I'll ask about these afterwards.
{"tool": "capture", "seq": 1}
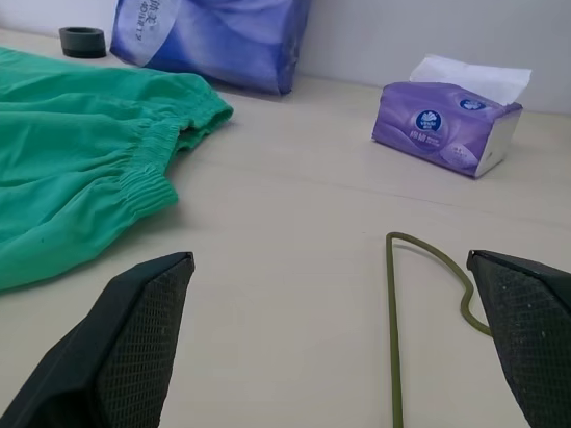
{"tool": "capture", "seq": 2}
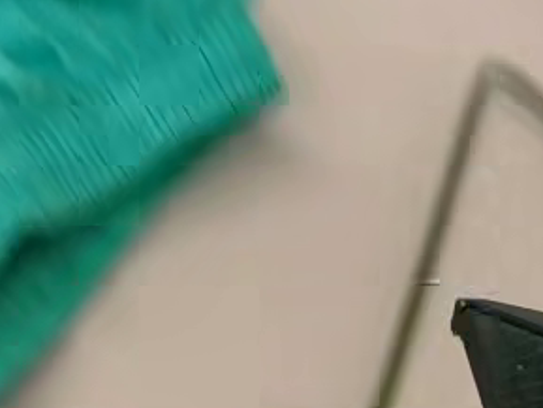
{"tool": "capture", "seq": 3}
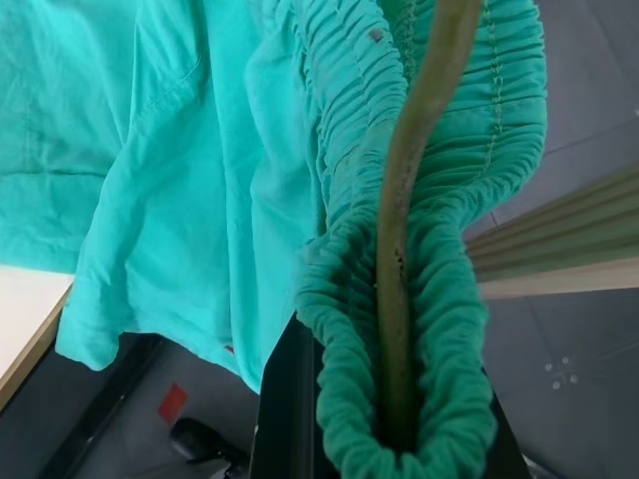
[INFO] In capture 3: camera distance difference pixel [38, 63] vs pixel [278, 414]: 139 mm
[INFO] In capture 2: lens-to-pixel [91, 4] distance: 190 mm
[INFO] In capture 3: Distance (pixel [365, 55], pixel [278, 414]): 77 mm
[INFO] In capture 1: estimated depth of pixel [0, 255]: 195 mm
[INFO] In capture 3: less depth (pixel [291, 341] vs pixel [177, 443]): Pixel [291, 341]
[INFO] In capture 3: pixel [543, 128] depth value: 92 mm
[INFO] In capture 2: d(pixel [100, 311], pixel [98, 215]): 23 mm
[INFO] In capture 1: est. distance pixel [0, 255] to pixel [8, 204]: 53 mm
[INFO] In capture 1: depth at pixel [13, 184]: 268 mm
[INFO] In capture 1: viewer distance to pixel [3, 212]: 231 mm
